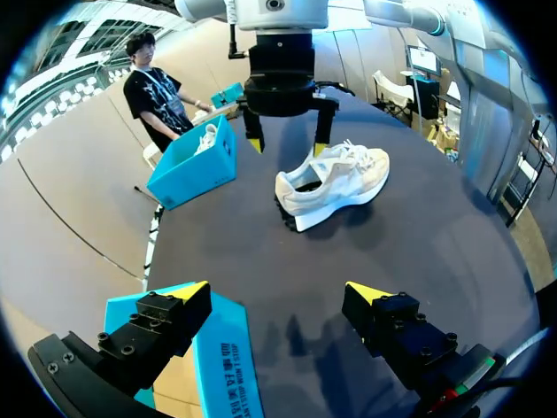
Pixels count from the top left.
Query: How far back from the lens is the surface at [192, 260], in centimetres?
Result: approximately 43.5 centimetres
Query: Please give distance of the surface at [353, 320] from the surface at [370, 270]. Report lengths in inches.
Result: approximately 9.2 inches
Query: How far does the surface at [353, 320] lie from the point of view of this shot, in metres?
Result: approximately 0.091 metres
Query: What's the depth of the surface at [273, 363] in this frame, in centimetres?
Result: approximately 23.3 centimetres
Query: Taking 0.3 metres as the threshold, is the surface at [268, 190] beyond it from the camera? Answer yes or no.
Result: yes
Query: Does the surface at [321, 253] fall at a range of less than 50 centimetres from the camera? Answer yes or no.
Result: yes
